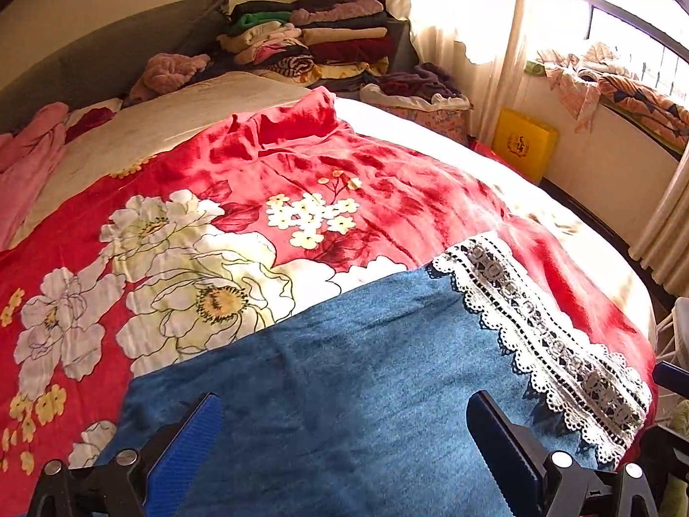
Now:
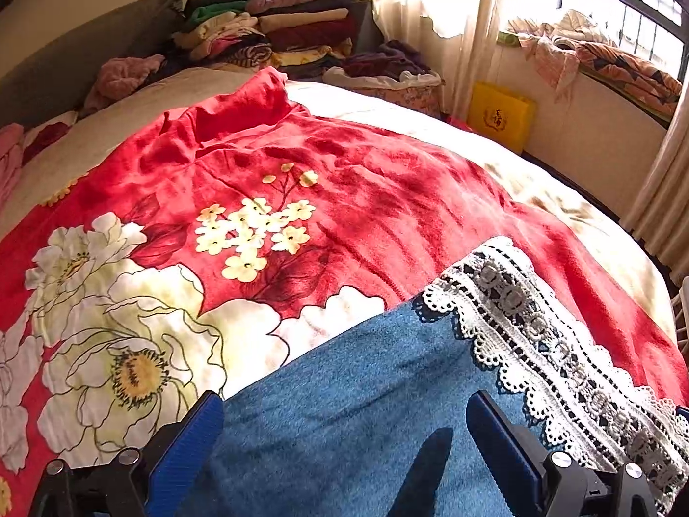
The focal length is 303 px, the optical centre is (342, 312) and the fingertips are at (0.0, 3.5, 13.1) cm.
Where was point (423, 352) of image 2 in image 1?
[430, 293]
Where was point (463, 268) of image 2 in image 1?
[460, 248]
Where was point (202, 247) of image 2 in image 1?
[273, 223]
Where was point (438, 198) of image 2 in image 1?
[450, 205]
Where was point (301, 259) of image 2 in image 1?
[349, 238]
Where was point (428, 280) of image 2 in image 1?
[437, 255]
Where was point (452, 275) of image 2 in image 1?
[452, 251]
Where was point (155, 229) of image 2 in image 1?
[231, 206]
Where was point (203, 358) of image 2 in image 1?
[276, 293]
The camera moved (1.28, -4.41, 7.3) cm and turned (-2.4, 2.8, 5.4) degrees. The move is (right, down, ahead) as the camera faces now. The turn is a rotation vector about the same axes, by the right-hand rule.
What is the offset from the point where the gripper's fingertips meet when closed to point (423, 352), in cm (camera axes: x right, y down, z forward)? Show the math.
Match in image 1: (430, 293)
Lens distortion: small
Corrected for the turn = (430, 293) rotated by (2.4, -2.8, -5.4) degrees = (412, 273)
Shift in y = 273 - 352 = -79 px
Pixels from centre = 273 - 312 = -39 px
Depth = (focal length * move down - pixels from centre * move ahead) / shift = (303 * (-4.41) - (-39) * 7.3) / (-79) = (-1336.23 - (-284.7)) / (-79) = -1051.53 / (-79) = 13.3 cm
Right of the camera = (x - centre x) * depth / focal length = (423 - 342) * 13.3 / 303 = 3.6 cm
Down from the camera = (y - centre y) * depth / focal length = (352 - 312) * 13.3 / 303 = 1.8 cm
From the fingertips = (right, down, depth) - fingertips = (3.6, 1.8, 13.3) - (0.0, 3.5, 13.1) = (3.6, -1.7, 0.2) cm
If I closed now, would that point be between the fingertips? maybe
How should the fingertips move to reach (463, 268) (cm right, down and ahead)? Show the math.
Match in image 1: (460, 248)
Lens distortion: too large to triangulate
Estimated depth ~ 14.5 cm
Right of the camera ~ 6.2 cm
Down from the camera ~ -2.3 cm
From the fingertips = (right, down, depth) - fingertips = (6.2, -2.3, 14.5) - (0.0, 3.5, 13.1) = (6.2, -5.8, 1.4) cm
If I closed now, would that point be between the fingertips? no
